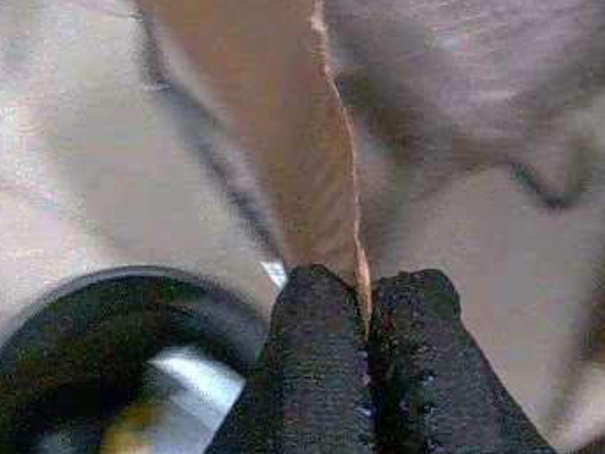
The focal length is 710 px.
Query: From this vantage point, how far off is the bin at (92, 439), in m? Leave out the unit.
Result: 0.67
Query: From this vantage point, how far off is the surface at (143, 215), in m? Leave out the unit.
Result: 0.85
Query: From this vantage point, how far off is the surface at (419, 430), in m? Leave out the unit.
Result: 0.07
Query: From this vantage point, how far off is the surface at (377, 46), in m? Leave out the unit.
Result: 0.48
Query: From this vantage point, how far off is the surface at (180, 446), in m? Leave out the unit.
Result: 0.65
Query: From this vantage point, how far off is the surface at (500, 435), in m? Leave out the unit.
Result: 0.07
